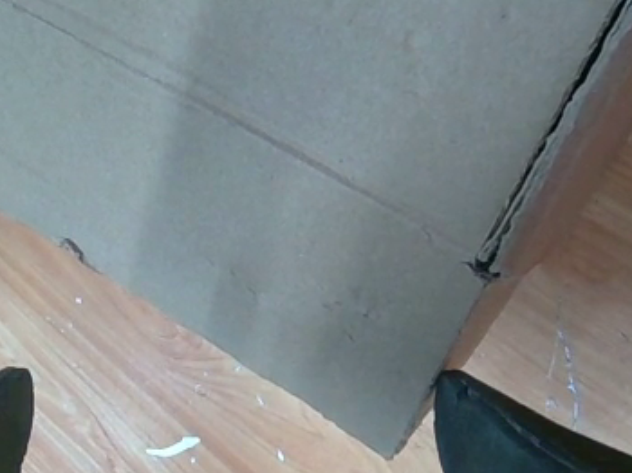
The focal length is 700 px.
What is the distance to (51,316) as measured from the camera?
0.30 m

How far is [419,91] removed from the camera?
12.9 centimetres

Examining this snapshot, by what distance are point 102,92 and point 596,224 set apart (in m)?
0.12

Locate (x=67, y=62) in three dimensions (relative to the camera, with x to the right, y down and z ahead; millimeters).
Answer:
(-58, -40, 161)

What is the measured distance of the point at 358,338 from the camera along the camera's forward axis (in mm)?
145

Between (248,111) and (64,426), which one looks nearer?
(248,111)

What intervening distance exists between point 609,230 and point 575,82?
72 millimetres

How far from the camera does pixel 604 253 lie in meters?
0.18

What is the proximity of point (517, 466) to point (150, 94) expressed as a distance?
0.10 metres

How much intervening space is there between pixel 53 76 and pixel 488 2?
10.0 centimetres

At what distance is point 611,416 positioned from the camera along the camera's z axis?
18.5cm

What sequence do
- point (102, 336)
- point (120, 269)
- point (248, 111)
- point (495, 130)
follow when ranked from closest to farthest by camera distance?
point (495, 130) → point (248, 111) → point (120, 269) → point (102, 336)

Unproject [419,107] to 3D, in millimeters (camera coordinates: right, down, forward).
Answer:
(18, -23, 129)

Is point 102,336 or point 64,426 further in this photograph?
point 64,426

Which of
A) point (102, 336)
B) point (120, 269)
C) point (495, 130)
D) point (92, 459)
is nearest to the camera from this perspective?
point (495, 130)

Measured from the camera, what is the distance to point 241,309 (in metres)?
0.15

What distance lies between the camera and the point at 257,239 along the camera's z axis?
0.488 ft

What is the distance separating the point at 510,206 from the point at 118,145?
8.7 centimetres

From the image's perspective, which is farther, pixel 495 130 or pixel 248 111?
pixel 248 111

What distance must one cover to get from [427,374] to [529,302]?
0.200ft

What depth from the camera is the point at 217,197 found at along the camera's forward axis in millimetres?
151

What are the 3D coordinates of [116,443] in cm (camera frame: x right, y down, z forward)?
(-8.8, 9.1, 29.7)

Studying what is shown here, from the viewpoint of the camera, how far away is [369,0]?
0.13m
